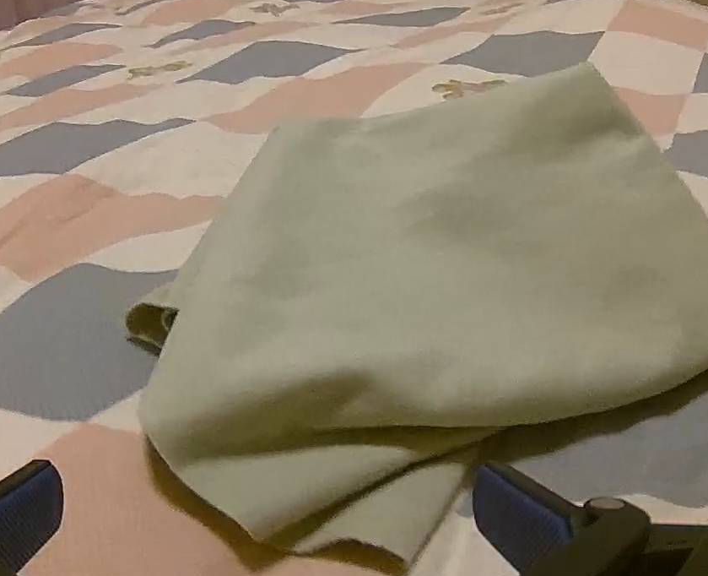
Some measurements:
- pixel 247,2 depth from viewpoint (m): 0.98
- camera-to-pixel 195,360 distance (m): 0.20
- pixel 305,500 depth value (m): 0.19
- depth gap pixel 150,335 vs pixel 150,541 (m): 0.07
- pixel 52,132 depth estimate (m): 0.50
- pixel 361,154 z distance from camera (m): 0.31
